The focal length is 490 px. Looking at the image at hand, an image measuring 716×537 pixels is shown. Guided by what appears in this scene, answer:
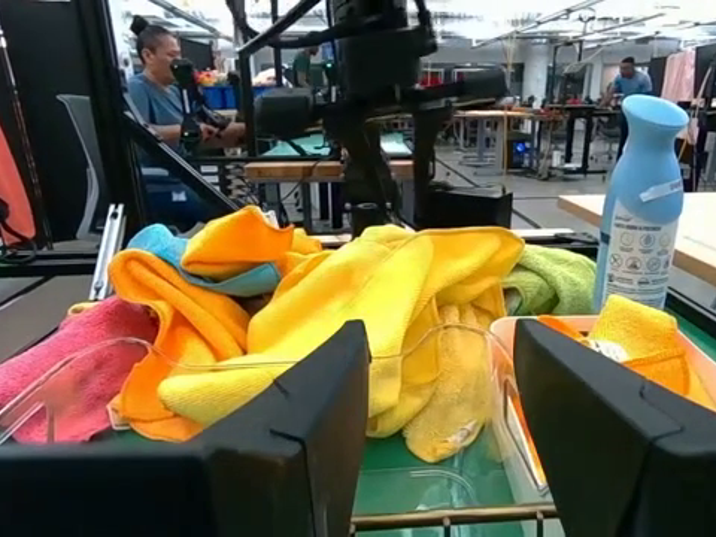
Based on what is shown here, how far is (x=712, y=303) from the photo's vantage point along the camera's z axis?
57.4cm

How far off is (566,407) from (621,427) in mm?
16

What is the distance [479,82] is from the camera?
1.151 feet

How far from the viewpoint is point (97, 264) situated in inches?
27.40

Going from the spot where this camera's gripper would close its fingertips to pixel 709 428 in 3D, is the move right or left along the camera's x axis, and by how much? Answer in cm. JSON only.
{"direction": "right", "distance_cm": 2.5}

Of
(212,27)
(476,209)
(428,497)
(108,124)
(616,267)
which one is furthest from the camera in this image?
(212,27)

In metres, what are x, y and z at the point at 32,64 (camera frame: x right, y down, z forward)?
(-2.235, -1.402, 3.474)

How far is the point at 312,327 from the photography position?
39.0 cm

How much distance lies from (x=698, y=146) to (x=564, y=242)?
3.61 meters

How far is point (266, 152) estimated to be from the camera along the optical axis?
90.45 inches

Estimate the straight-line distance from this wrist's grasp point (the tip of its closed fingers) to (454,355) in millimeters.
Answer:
286

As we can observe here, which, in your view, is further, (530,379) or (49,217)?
(49,217)

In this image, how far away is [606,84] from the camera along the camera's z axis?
16.164 feet

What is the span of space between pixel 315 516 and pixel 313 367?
2.4 centimetres

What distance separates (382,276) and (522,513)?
0.22 m

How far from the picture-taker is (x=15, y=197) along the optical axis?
3.54m

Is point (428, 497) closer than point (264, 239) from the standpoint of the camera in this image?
Yes

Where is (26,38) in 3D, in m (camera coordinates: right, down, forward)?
(-2.239, -1.561, 3.421)

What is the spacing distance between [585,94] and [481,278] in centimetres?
547.3

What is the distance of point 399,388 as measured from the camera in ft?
1.05

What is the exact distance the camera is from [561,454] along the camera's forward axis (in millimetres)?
80

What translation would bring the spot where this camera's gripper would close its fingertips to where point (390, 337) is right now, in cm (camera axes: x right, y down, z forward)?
(0.3, 2.7, 20.6)

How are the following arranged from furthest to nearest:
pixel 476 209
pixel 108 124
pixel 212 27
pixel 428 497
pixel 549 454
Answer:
pixel 212 27
pixel 476 209
pixel 108 124
pixel 428 497
pixel 549 454

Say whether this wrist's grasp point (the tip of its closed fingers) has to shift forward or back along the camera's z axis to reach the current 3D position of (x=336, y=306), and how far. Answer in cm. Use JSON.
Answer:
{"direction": "forward", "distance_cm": 28.2}

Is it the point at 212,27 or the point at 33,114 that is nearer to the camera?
the point at 33,114

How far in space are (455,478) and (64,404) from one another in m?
0.30

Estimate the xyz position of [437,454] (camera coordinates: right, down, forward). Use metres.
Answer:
(0.057, 0.131, 0.338)
